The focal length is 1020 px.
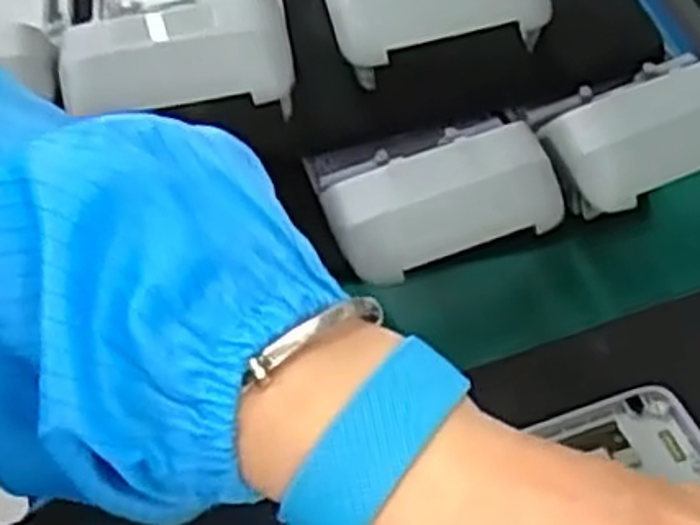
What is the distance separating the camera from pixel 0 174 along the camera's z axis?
9.59 inches

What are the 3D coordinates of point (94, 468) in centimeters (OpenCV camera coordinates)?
(-5.7, 4.7, 23.7)

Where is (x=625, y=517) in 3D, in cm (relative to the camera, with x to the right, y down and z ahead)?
(6.3, 5.8, 22.5)

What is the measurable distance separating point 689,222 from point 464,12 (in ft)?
0.416

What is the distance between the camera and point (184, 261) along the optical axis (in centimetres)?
23.9

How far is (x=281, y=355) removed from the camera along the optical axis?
0.236 meters

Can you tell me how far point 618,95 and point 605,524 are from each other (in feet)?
0.661

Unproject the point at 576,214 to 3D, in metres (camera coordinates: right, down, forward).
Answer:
(0.091, -0.019, 0.400)

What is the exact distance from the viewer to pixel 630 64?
1.362ft

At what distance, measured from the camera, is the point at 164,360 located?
234 mm

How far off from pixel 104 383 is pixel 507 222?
6.64 inches

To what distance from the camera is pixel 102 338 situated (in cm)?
23.5

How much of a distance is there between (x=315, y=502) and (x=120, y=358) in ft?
0.185

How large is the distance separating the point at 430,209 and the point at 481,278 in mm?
68

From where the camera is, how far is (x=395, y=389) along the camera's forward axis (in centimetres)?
24.2

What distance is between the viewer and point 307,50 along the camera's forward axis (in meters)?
0.442

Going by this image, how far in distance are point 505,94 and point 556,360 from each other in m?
0.120

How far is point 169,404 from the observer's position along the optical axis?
0.768 feet
